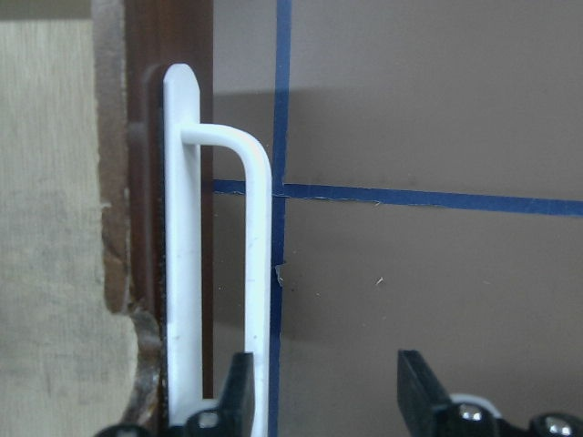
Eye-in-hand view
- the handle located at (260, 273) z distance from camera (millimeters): 149
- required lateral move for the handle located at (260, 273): left
